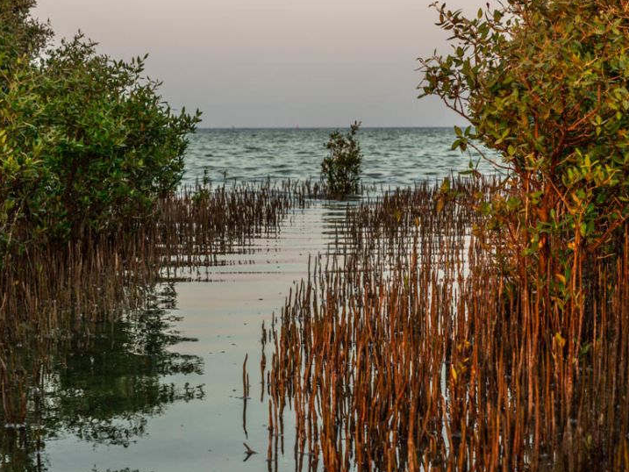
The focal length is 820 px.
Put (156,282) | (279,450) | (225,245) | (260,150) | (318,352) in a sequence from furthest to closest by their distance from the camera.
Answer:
1. (260,150)
2. (225,245)
3. (156,282)
4. (318,352)
5. (279,450)

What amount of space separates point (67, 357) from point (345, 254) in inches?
194

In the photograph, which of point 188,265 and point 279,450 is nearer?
point 279,450

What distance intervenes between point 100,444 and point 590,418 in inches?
114

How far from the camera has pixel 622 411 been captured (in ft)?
16.1

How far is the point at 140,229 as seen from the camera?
12.2 metres

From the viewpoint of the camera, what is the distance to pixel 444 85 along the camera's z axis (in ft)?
21.8

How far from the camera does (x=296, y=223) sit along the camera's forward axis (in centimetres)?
1677

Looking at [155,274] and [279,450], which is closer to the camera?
[279,450]

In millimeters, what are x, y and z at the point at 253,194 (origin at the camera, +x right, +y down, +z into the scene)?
(-1477, -1016, 19893)

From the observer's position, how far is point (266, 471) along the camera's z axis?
15.2 feet

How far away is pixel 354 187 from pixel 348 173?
464 millimetres

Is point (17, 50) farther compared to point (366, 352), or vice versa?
point (17, 50)

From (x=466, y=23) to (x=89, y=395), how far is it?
4153 mm

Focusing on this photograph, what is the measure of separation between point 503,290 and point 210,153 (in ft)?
169

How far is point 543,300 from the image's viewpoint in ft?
20.1

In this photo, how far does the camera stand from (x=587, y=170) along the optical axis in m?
5.54

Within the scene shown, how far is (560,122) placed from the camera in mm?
6275

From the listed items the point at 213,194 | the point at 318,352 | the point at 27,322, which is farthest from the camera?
the point at 213,194

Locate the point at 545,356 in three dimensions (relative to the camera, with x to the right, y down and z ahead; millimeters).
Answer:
(1575, 823, 5645)

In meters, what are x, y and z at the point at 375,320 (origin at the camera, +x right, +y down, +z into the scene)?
(0.47, 0.64, 6.26)

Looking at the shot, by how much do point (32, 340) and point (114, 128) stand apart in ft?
12.4

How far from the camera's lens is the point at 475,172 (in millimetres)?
6294
